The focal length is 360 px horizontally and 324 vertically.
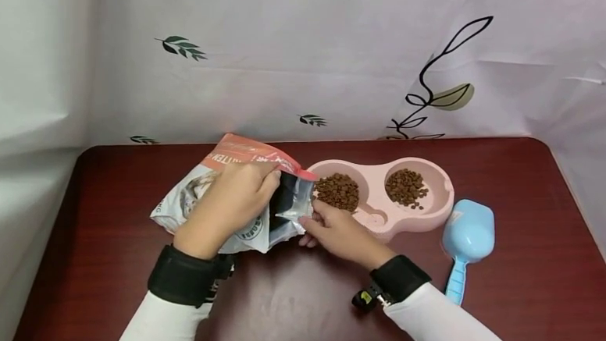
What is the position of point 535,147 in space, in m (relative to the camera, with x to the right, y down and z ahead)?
(0.501, -0.054, 0.770)

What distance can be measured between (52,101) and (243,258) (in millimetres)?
387

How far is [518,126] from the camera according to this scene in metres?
0.721

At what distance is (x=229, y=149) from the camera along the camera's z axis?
62.1 cm

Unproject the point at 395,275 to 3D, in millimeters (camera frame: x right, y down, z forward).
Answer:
(119, 148, 472)

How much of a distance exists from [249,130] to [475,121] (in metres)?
0.441

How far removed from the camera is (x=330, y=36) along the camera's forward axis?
1.550 ft

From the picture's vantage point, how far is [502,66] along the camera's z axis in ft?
1.875

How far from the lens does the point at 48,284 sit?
1.950 feet

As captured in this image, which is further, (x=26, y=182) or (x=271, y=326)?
(x=271, y=326)

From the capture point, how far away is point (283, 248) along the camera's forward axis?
2.115 ft

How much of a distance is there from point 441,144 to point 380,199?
0.242 metres

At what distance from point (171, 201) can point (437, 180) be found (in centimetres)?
48.0

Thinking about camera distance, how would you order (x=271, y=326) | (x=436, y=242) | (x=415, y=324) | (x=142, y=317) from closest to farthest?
1. (x=142, y=317)
2. (x=415, y=324)
3. (x=271, y=326)
4. (x=436, y=242)

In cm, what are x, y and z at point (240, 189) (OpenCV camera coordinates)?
(-7.1, 2.4, 41.7)

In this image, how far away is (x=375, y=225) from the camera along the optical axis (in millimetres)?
649

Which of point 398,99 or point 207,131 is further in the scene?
point 207,131

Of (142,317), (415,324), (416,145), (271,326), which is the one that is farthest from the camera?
(416,145)

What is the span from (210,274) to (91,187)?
1.389 feet

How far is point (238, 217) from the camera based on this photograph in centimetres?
41.2

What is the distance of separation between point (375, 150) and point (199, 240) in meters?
0.504

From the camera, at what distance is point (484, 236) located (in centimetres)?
63.0

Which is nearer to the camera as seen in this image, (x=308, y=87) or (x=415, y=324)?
(x=415, y=324)
